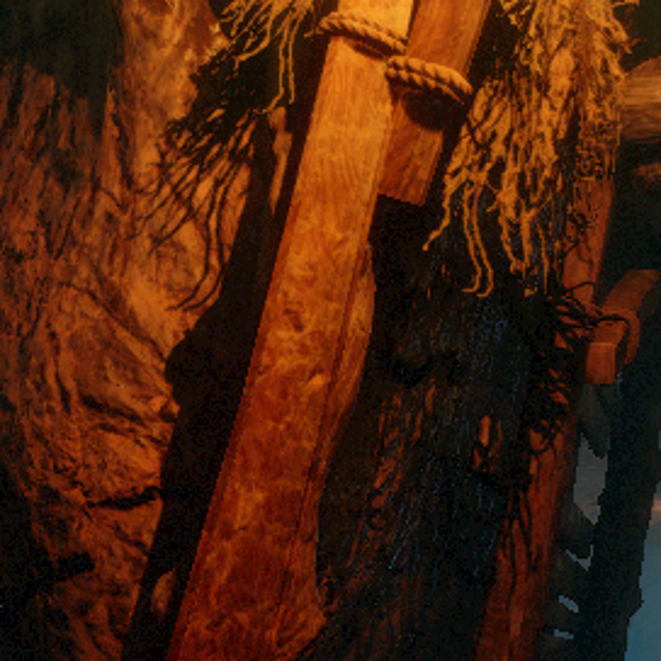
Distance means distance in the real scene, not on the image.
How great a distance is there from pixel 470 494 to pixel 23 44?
11.2ft

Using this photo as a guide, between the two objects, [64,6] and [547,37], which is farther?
[64,6]

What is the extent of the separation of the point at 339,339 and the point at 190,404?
3.74ft

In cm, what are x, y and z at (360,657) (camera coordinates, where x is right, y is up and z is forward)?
(15, -171, 387)

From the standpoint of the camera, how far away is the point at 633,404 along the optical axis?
587 cm

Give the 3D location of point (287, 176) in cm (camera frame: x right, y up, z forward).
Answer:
(-13, 42, 227)

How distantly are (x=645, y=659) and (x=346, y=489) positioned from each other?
84.3 ft

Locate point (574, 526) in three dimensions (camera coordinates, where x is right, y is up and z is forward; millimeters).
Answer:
(1459, -1217, 4773)

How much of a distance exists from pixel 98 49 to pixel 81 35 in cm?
22

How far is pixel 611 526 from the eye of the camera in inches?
220

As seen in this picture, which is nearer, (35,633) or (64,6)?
(35,633)

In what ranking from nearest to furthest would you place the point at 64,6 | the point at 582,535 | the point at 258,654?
1. the point at 258,654
2. the point at 64,6
3. the point at 582,535

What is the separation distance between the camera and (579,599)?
17.2 feet

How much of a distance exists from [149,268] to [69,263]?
43cm

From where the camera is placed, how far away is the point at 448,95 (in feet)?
6.94

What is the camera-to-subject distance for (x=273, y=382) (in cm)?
186

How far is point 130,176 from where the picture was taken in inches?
127

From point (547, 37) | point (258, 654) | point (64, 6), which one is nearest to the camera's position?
point (258, 654)

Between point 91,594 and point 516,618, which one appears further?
point 516,618

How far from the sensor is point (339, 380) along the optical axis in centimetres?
212

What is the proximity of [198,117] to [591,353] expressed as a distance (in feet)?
6.24

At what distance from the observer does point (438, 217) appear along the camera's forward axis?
118 inches

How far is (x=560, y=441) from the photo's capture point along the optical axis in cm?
347
